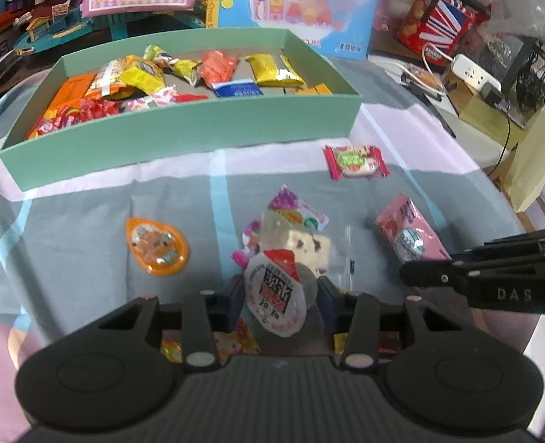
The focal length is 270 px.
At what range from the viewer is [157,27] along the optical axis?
405 millimetres

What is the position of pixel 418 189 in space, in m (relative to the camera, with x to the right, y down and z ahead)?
(0.163, -0.035, 0.270)

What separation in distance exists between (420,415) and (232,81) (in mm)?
356

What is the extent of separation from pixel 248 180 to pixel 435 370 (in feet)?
0.706

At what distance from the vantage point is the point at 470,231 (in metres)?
0.252

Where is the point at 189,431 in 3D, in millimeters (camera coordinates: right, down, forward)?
(-16, 39, 37)

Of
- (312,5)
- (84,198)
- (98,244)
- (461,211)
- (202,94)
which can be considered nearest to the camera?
(98,244)

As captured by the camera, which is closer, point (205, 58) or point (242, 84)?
point (242, 84)

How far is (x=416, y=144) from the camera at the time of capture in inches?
12.72

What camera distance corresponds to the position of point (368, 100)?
1.190 ft

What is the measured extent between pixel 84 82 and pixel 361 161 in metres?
0.382

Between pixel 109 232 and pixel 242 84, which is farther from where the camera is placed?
pixel 242 84

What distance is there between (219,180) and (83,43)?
0.501 metres

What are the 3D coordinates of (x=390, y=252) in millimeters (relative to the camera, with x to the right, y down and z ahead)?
(104, 27, 222)

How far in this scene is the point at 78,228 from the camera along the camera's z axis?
0.188 meters

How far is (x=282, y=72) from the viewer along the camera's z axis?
0.328m

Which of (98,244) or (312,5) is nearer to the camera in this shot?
(98,244)

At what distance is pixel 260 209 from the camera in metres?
0.227

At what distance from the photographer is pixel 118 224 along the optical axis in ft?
0.642

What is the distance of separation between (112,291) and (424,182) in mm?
330

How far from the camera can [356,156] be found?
26.3cm

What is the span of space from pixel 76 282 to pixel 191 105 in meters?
0.170

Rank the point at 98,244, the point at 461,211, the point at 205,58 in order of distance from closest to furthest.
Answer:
the point at 98,244 → the point at 461,211 → the point at 205,58
